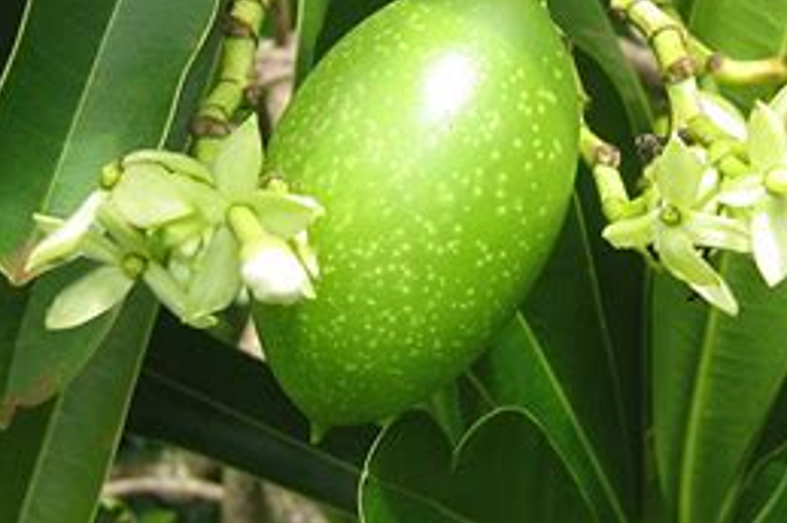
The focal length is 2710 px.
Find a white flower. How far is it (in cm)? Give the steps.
Location: (682, 223)
Edge pixels: (666, 144), (712, 305)
Size in the image = √((712 − 666)² + (305 − 144)²) = 167 px
Actual size ≈ 3.1 cm
Distance = focal length × actual size / size in the image = 2710 × 3.1 / 167 = 50.3 cm
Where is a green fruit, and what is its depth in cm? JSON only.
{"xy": [423, 193], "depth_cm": 48.7}
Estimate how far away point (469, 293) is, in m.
0.494
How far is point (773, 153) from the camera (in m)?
0.498
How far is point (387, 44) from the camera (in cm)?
50.2
